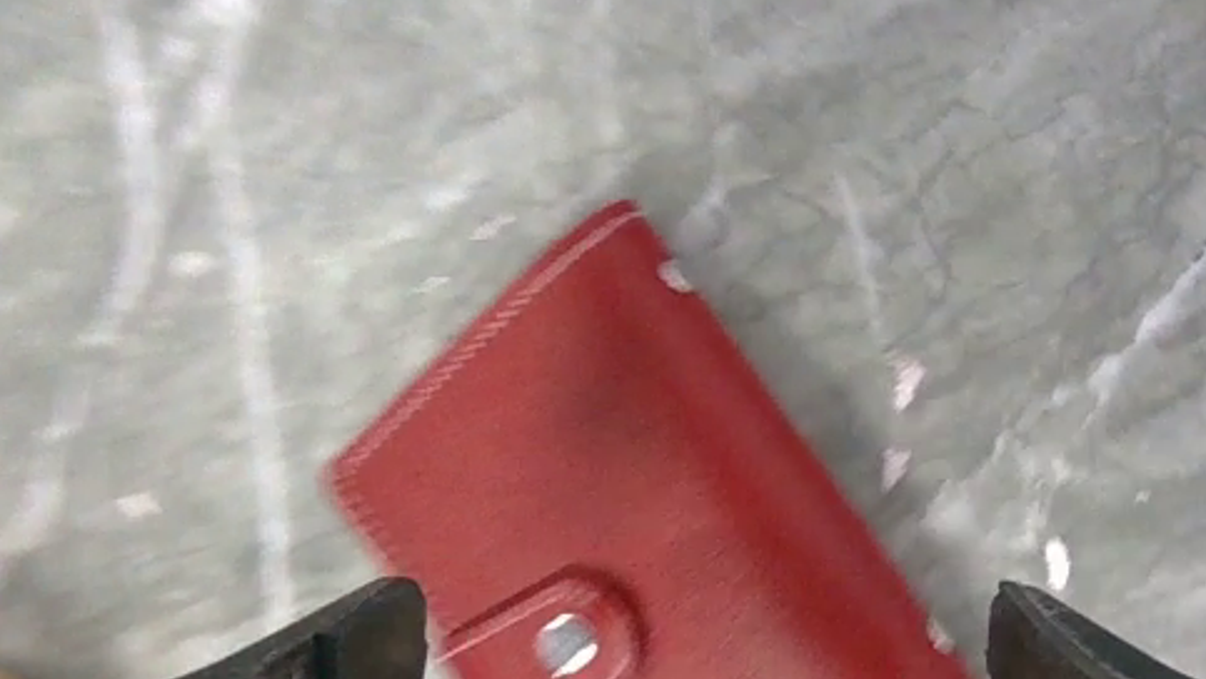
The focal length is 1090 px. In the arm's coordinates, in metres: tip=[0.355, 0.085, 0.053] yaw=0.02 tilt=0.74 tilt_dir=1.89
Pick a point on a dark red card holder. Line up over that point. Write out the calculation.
Dark red card holder: pixel (667, 632)
Spot straight below the gripper: (756, 562)
Gap right in the picture ≈ -0.015 m
Gap up in the picture ≈ -0.013 m
Picture right, in the arm's axes = (cos(yaw), sin(yaw)) = (cos(0.02), sin(0.02)) = (1.000, 0.020)
Picture up, in the arm's axes = (-sin(yaw), cos(yaw)) = (-0.020, 1.000)
Move = gap right × picture right + gap up × picture up = -0.015 × (1.000, 0.020) + (-0.013) × (-0.020, 1.000) = (-0.015, -0.013) m
New position = tip + move = (0.355, 0.085) + (-0.015, -0.013) = (0.340, 0.072) m
Length of the move = √((-0.015)² + (-0.013)²) = 0.01985 m
Already lined up (within 0.02 m)? 0.01985 < 0.02, so yes
